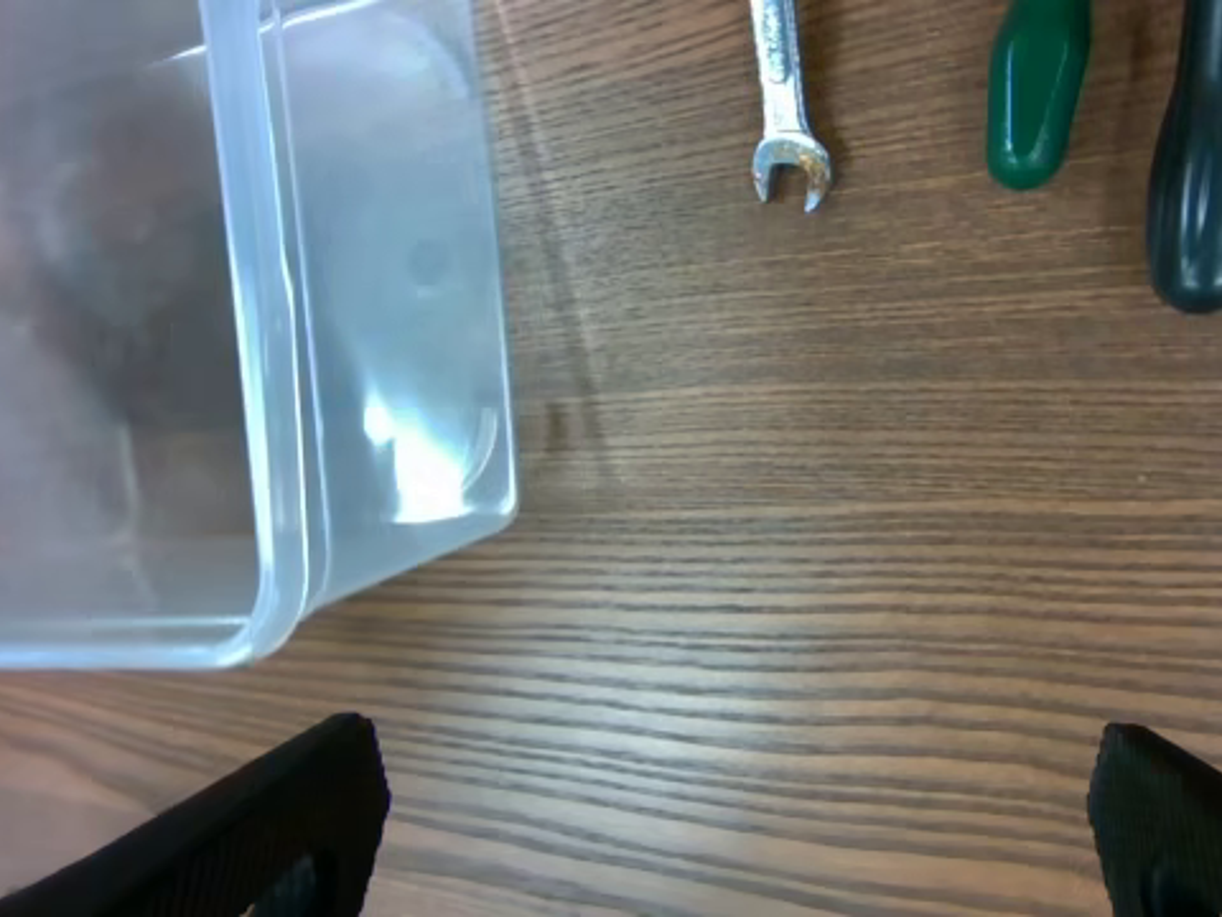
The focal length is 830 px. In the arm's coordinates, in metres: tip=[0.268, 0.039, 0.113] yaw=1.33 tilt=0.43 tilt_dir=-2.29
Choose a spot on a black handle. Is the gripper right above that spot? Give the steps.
Black handle: pixel (1220, 143)
Going straight down, the gripper lands at: (929, 487)
Offset right in the image: about 0.053 m
Offset up in the image: about 0.078 m
Image right, in the arm's axes = (cos(yaw), sin(yaw)) = (cos(1.33), sin(1.33)) = (0.238, 0.971)
Image up, in the arm's axes = (-sin(yaw), cos(yaw)) = (-0.971, 0.238)
Move = offset right * image right + offset up * image up = 0.053 * (0.238, 0.971) + 0.078 * (-0.971, 0.238) = (-0.063, 0.070) m
New position = tip + move = (0.268, 0.039) + (-0.063, 0.070) = (0.205, 0.109) m
Distance to move = sqrt((-0.063)^2 + 0.070^2) = 0.094 m
Lined up (within 0.02 m)? 0.094 >= 0.02, so no
